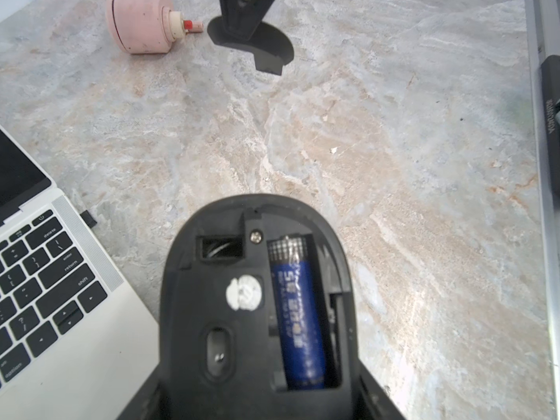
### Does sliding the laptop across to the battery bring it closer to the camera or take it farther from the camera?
Closer

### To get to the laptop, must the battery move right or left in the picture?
Left

